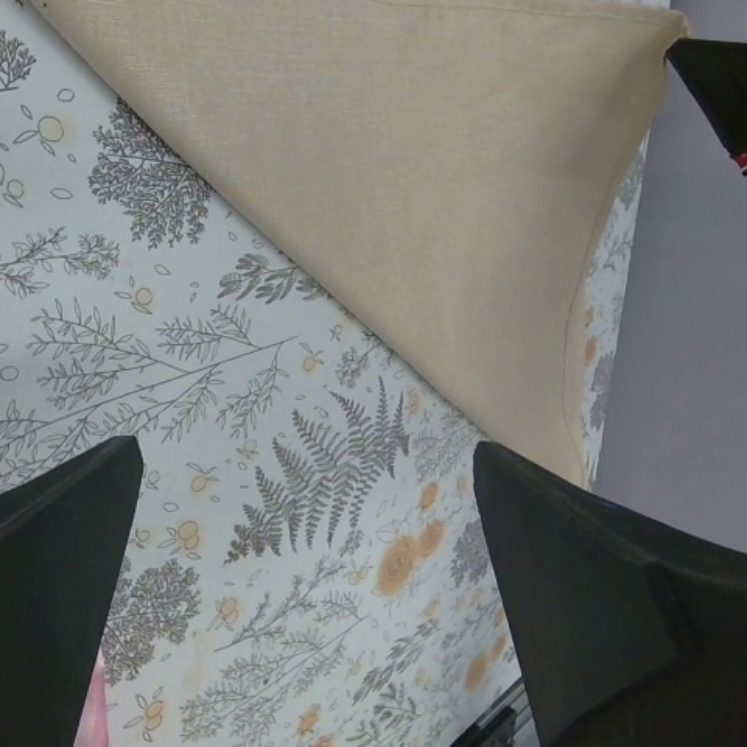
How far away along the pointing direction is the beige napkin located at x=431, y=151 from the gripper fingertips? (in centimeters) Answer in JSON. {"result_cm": 26.0}
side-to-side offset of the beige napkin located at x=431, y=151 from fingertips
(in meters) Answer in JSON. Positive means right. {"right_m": 0.074}
